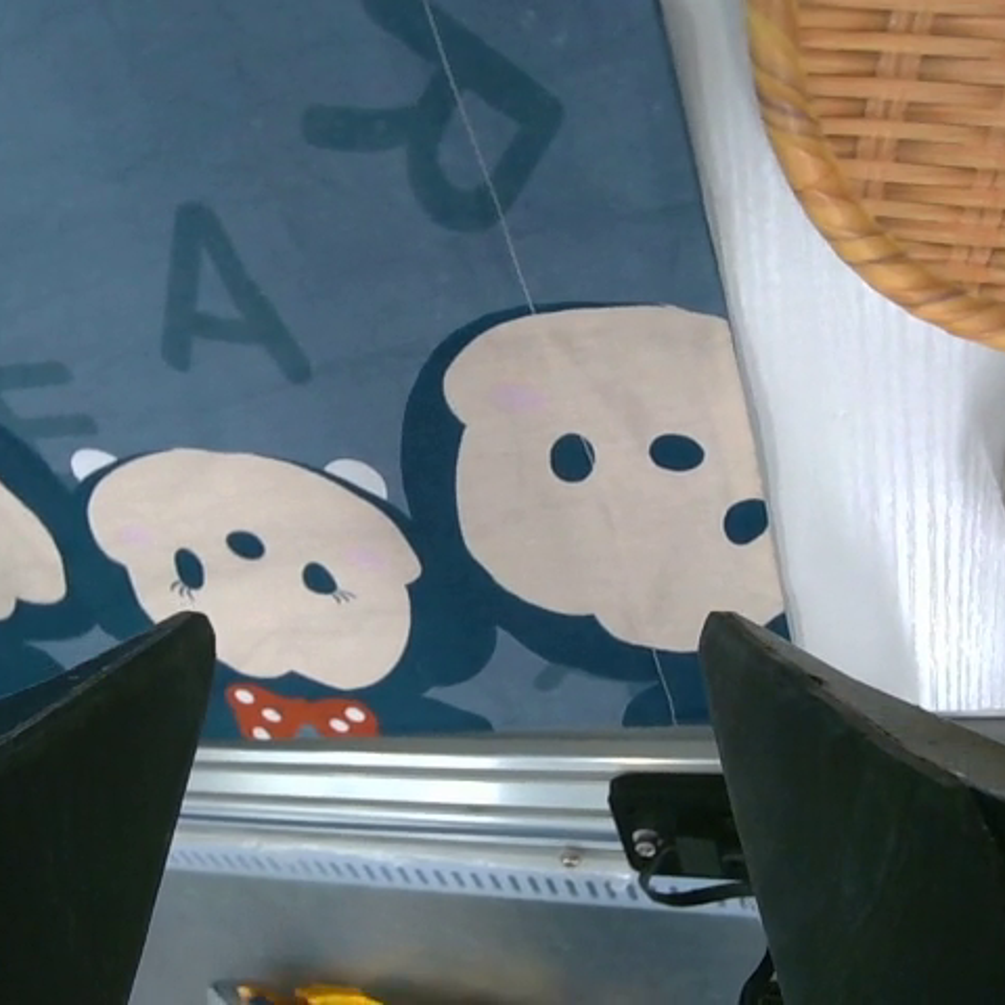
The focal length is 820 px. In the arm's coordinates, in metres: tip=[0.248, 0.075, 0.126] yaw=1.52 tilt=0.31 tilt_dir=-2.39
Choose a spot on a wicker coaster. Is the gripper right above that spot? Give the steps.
Wicker coaster: at (957, 137)
Spot straight below the gripper: (546, 348)
Gap right in the picture ≈ 0.085 m
Gap up in the picture ≈ 0.067 m
Picture right, in the arm's axes = (cos(yaw), sin(yaw)) = (cos(1.52), sin(1.52)) = (0.051, 0.999)
Picture up, in the arm's axes = (-sin(yaw), cos(yaw)) = (-0.999, 0.051)
Move = gap right * picture right + gap up * picture up = 0.085 * (0.051, 0.999) + 0.067 * (-0.999, 0.051) = (-0.063, 0.088) m
Target = tip + move = (0.248, 0.075) + (-0.063, 0.088) = (0.185, 0.163) m
Distance to move = sqrt((-0.063)^2 + 0.088^2) = 0.108 m
Lined up (within 0.02 m)? 0.108 >= 0.02, so no
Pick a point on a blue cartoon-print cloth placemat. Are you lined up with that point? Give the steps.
Blue cartoon-print cloth placemat: at (246, 313)
Spot straight below the gripper: (546, 348)
Gap right in the picture ≈ -0.092 m
Gap up in the picture ≈ 0.001 m
Picture right, in the arm's axes = (cos(yaw), sin(yaw)) = (cos(1.52), sin(1.52)) = (0.051, 0.999)
Picture up, in the arm's axes = (-sin(yaw), cos(yaw)) = (-0.999, 0.051)
Move = gap right * picture right + gap up * picture up = -0.092 * (0.051, 0.999) + 0.001 * (-0.999, 0.051) = (-0.006, -0.092) m
Target = tip + move = (0.248, 0.075) + (-0.006, -0.092) = (0.242, -0.017) m
Distance to move = sqrt((-0.006)^2 + (-0.092)^2) = 0.092 m
Lined up (within 0.02 m)? 0.092 >= 0.02, so no
